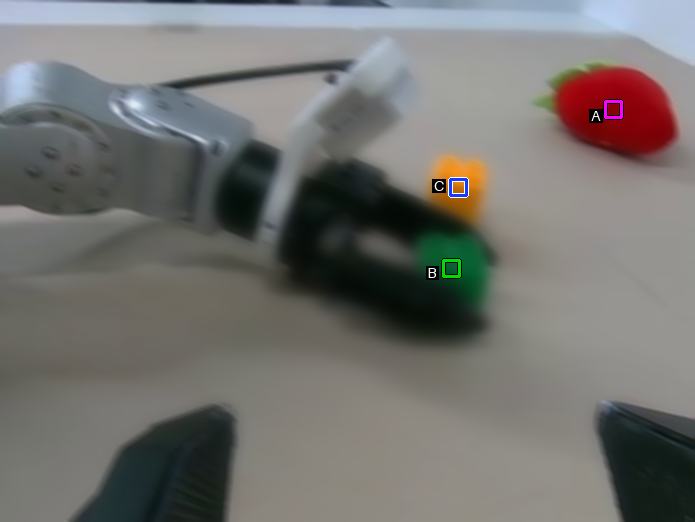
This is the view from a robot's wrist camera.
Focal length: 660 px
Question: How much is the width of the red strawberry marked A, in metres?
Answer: 0.06 m.

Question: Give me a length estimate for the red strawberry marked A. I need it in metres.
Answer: 0.10 m.

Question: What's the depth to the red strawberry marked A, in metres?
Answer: 0.49 m.

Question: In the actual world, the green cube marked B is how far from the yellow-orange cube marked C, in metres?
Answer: 0.08 m.

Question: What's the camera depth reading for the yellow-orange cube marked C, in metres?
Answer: 0.37 m.

